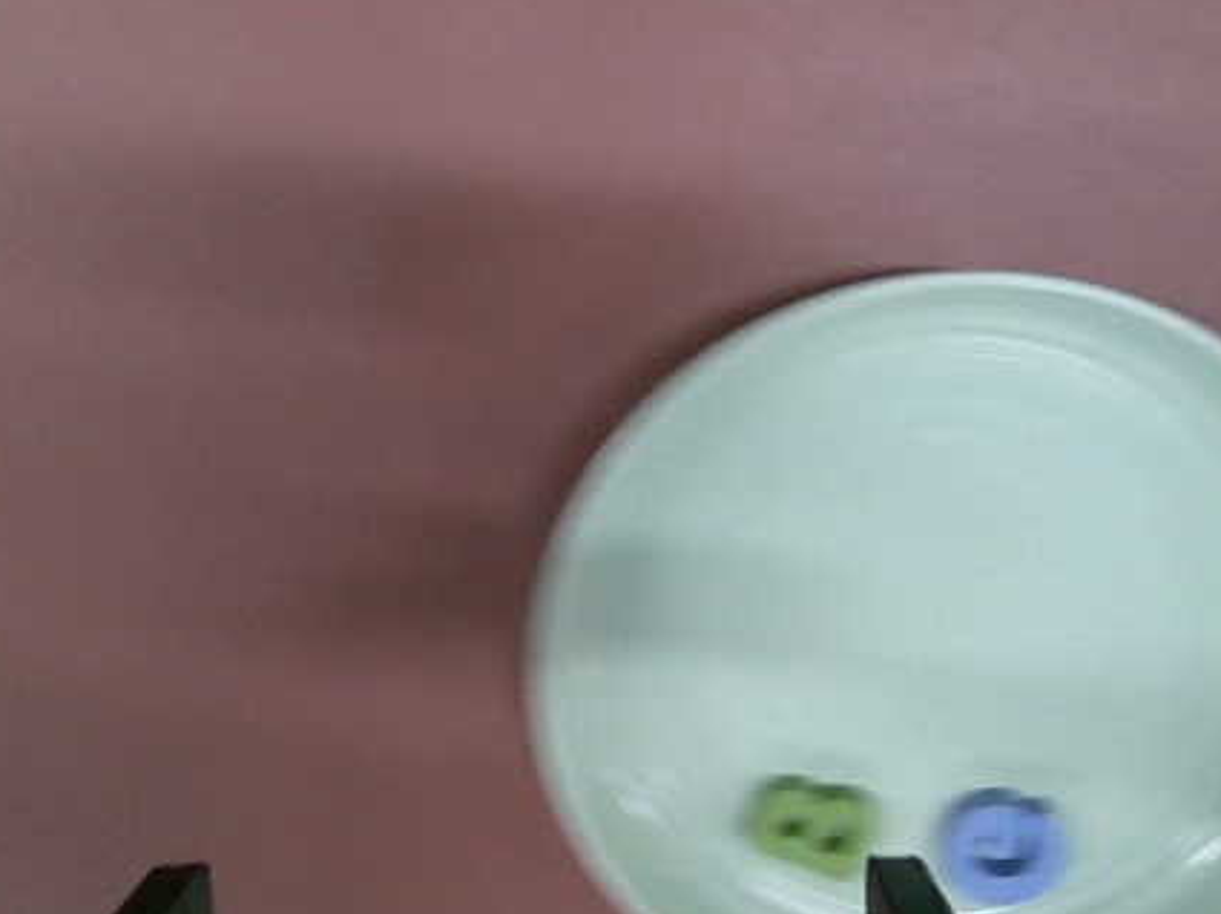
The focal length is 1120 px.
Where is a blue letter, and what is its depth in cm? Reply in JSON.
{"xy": [1006, 840], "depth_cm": 28.6}
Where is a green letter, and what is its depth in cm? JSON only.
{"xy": [814, 823], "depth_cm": 29.0}
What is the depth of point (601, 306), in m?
0.270
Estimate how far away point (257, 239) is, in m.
0.274
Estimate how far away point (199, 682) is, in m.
0.306
